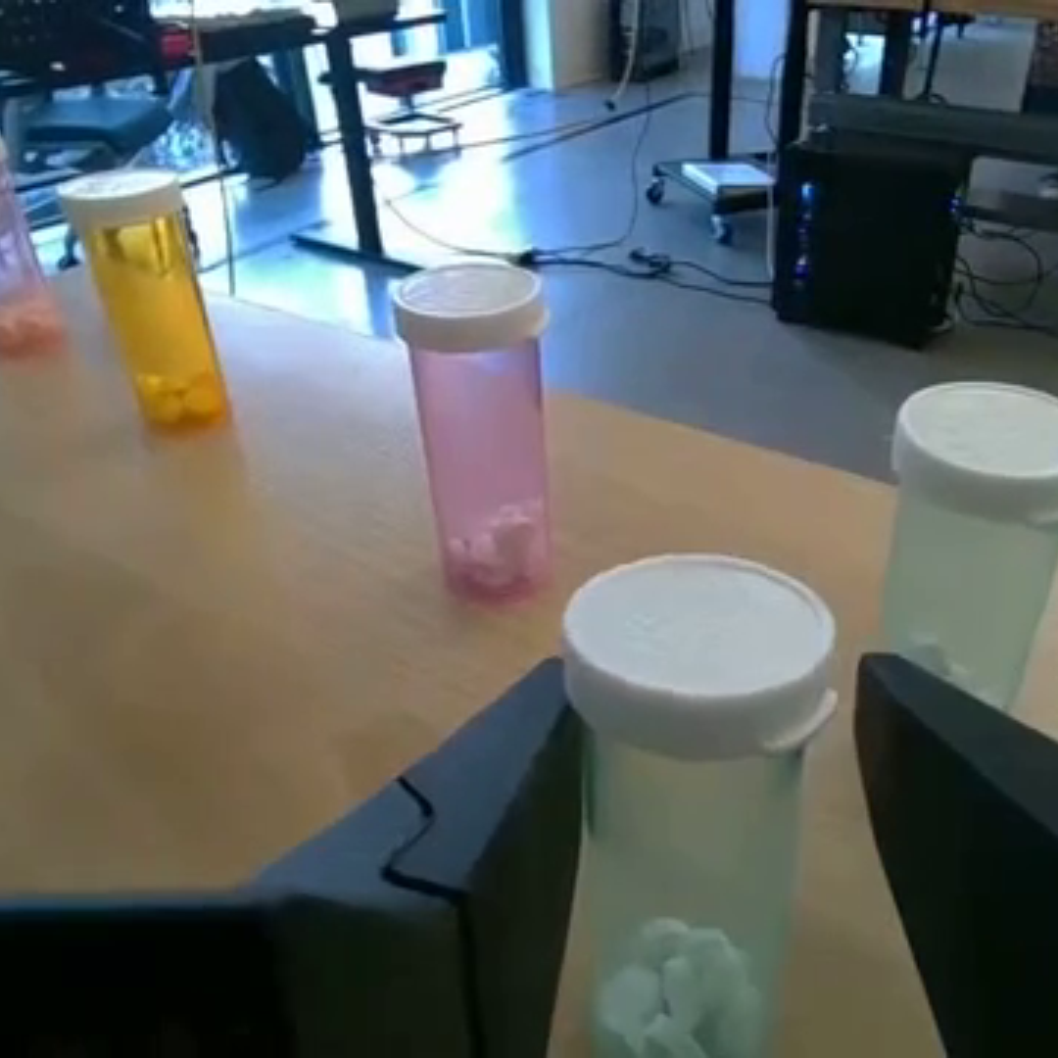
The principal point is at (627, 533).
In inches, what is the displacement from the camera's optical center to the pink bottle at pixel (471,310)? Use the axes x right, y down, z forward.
(-1.2, -1.5, 6.3)
